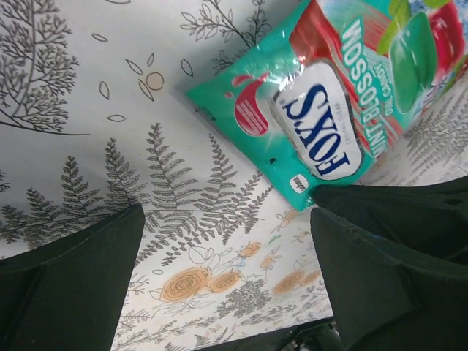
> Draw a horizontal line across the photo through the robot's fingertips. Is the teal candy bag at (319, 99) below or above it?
Above.
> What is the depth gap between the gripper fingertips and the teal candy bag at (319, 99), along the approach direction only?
3.2 centimetres.
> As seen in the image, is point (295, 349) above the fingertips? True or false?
False.
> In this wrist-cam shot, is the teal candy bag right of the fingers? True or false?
True.
